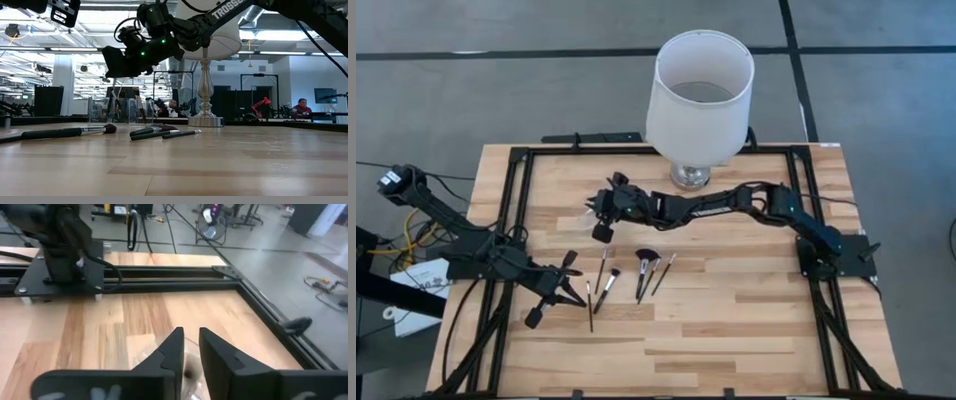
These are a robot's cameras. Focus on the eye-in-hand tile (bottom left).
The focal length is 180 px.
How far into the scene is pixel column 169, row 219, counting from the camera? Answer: 361.5 centimeters
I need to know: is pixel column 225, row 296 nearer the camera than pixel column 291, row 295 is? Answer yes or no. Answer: yes
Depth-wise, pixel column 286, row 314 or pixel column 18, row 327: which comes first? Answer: pixel column 18, row 327
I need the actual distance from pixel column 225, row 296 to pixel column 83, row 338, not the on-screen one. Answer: 29.0 centimeters
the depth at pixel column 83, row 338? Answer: 24.9 centimeters
